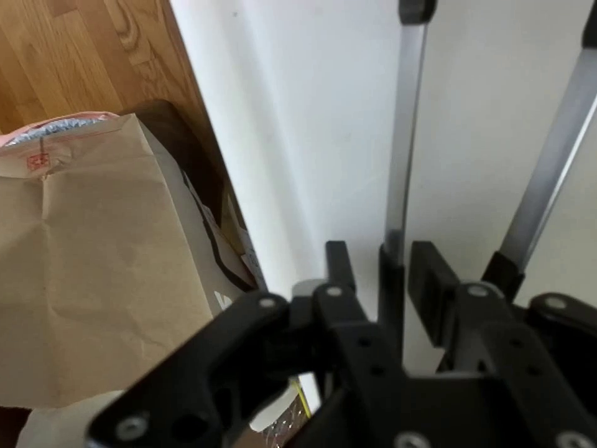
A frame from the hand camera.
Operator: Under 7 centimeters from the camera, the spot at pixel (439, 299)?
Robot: no
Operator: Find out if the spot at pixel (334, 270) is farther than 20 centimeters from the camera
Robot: no
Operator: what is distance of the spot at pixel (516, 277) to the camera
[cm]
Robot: The depth is 17.0 centimeters.
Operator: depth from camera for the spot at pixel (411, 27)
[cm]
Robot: Close to 14.2 centimeters.
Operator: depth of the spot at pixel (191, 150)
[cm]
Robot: Roughly 107.5 centimeters from the viewpoint.
